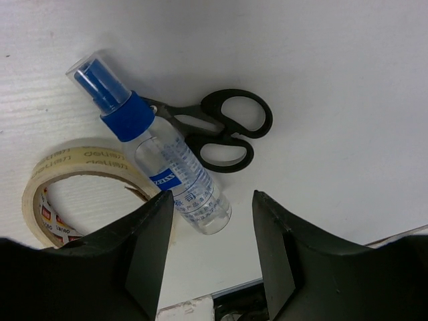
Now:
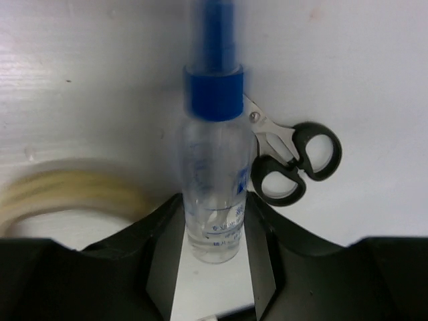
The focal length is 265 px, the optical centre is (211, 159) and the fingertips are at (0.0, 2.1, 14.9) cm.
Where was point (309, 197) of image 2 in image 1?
[260, 155]
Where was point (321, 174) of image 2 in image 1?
[262, 130]
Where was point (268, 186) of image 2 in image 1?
[215, 158]
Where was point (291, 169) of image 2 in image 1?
[222, 137]
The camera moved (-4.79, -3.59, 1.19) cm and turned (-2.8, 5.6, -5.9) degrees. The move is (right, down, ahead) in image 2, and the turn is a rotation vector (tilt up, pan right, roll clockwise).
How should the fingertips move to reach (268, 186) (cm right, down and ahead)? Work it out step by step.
Match in image 1: (215, 158)
Lens distortion: small
Without the rotation = (215, 158) rotated by (2.8, -5.6, 5.9) degrees = (190, 144)
Disparity in x = 190 - 268 = -78 px
Pixels from centre = 190 - 211 = -21 px
Depth = (focal length * move right - pixels from centre * move ahead) / disparity = (265 * (-4.79) - (-21) * 1.19) / (-78) = (-1269.35 - (-24.99)) / (-78) = -1244.36 / (-78) = 16.0 cm
Right of the camera = (x - centre x) * depth / focal length = (268 - 211) * 16.0 / 265 = 3.4 cm
Down from the camera = (y - centre y) * depth / focal length = (186 - 159) * 16.0 / 265 = 1.6 cm
Offset = (right, down, depth) - fingertips = (3.4, 1.6, 16.0) - (0.0, 2.1, 14.9) = (3.4, -0.5, 1.1) cm
Would closing now pinch that exact spot? maybe
